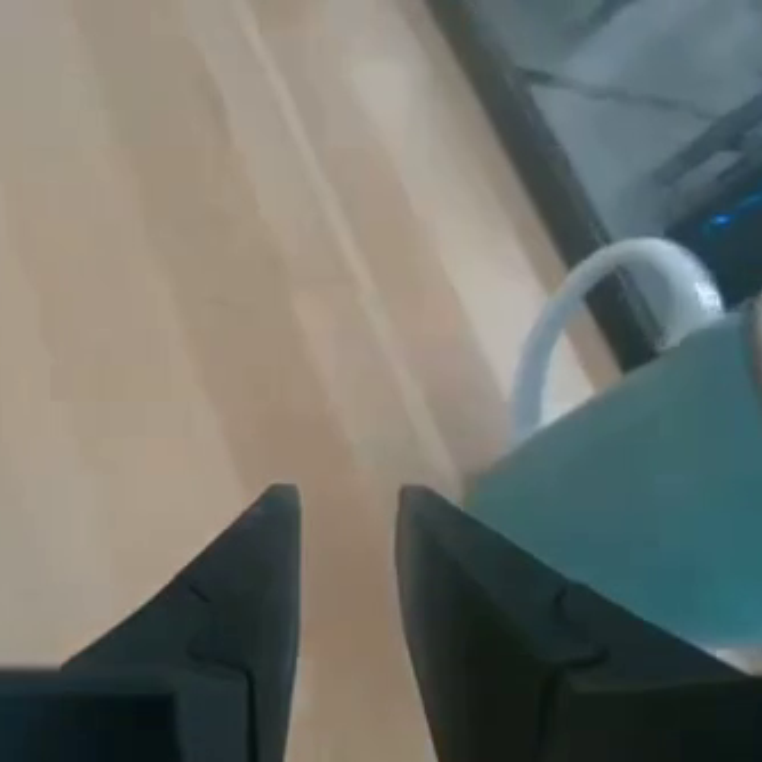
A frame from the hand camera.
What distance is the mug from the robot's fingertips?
0.129 m
